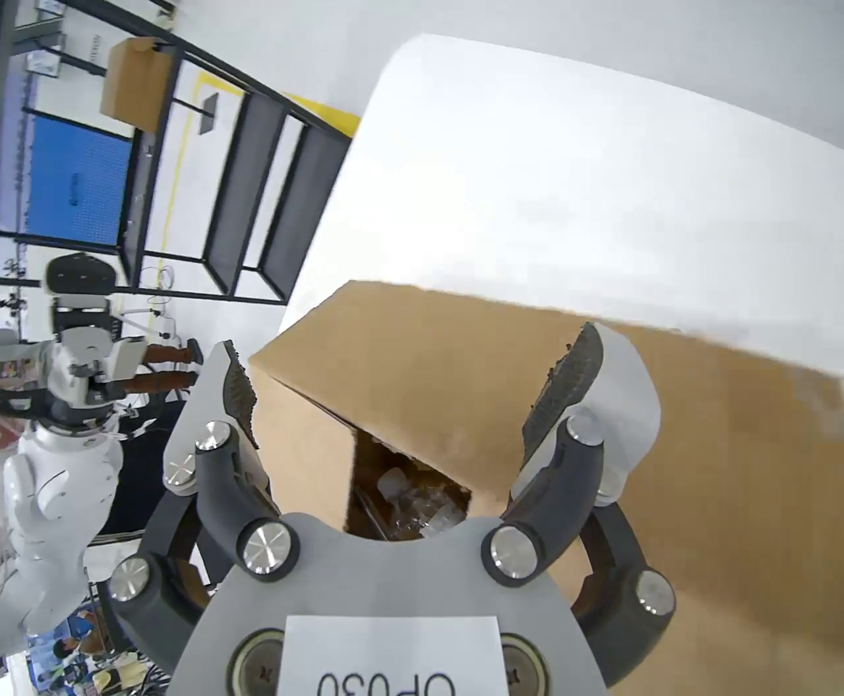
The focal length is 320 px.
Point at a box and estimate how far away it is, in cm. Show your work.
Location: (139, 71)
Endpoints: (126, 123), (145, 38)
Span in the image = √((145 - 126)² + (123 - 38)²) = 87 px
Real span ≈ 22.7 cm
Distance from the camera = focal length · real span / span in the image = 320 · 22.7 / 87 = 83.5 cm
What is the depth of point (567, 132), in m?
0.237
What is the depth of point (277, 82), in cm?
159.6
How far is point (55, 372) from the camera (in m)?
0.283
